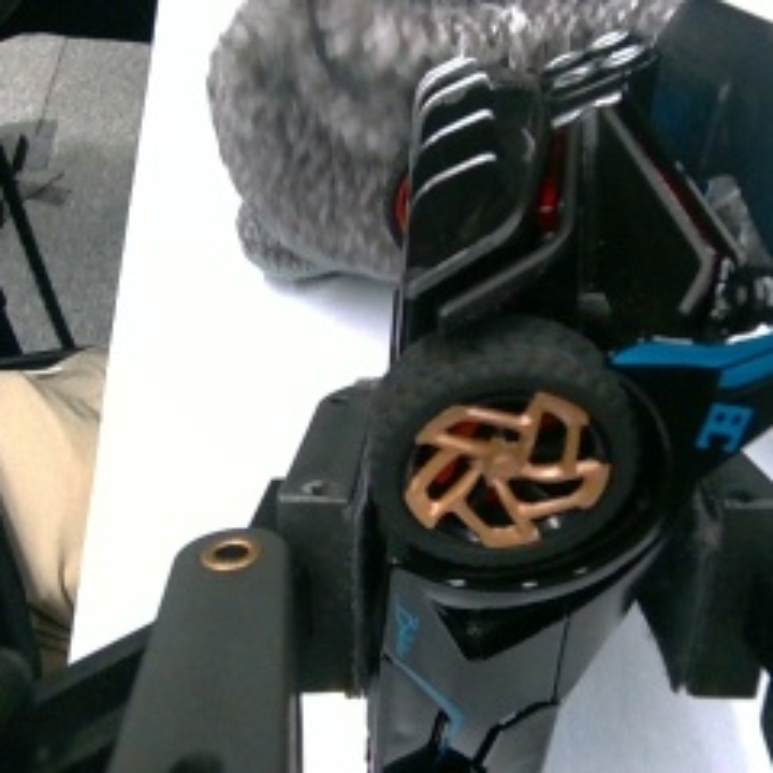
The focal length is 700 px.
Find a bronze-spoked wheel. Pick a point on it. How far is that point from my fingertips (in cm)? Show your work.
Where the fingertips would meet: at (486, 427), depth: about 11.2 cm
Bronze-spoked wheel: at (504, 436), depth: about 7.4 cm
Forward = object depth - fingertip depth = 7.4 - 11.2 = -3.8 cm
Right of the fingertips: about -0.1 cm
Down from the fingertips: about -0.1 cm
Distance = sqrt(forward^2 + right^2 + down^2) = sqrt((-3.8)^2 + (-0.1)^2 + (-0.1)^2) = 3.8 cm
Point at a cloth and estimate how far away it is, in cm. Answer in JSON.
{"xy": [30, 407], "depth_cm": 31.5}
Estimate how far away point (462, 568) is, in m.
0.08
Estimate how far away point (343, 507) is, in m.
0.08
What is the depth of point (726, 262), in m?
0.07
